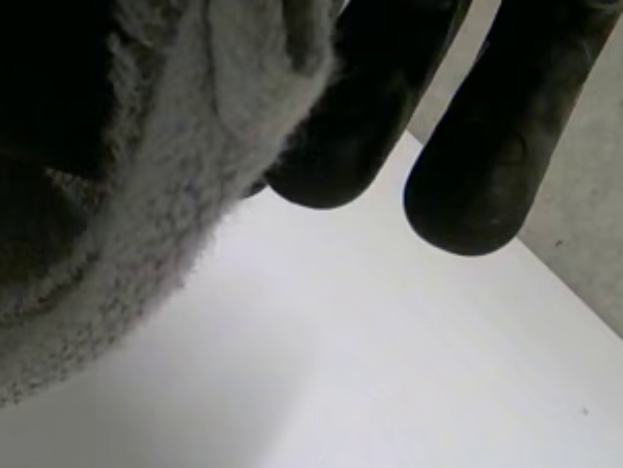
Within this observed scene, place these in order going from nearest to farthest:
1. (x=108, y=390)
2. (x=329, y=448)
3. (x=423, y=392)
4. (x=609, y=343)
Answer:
(x=108, y=390)
(x=329, y=448)
(x=423, y=392)
(x=609, y=343)

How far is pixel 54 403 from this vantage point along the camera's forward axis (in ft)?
0.621

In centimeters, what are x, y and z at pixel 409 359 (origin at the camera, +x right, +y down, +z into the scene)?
(4.0, 5.2, 34.2)

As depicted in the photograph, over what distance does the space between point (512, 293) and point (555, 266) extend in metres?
0.134

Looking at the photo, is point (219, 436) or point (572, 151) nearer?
point (219, 436)

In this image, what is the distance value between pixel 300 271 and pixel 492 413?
0.345ft

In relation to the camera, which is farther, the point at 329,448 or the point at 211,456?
the point at 329,448

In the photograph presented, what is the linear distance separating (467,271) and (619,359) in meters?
0.164

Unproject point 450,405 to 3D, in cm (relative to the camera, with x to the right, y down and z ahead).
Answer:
(5.6, 7.0, 33.6)

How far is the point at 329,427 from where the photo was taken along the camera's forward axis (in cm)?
26.3

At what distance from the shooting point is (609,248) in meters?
0.622

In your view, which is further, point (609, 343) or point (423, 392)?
point (609, 343)

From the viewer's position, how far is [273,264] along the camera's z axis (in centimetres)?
32.0

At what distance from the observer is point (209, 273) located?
283 mm

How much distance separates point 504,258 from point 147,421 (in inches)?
15.89

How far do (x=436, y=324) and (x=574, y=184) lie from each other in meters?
0.276

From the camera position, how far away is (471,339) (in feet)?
1.339

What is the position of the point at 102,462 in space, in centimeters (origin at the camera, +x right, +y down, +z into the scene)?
(-4.9, 5.4, 18.6)

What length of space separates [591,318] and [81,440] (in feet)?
1.628

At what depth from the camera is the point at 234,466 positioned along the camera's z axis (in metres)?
0.217

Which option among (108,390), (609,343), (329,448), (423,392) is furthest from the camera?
(609,343)

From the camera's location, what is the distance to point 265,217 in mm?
350

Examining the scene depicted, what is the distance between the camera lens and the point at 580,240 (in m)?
0.626
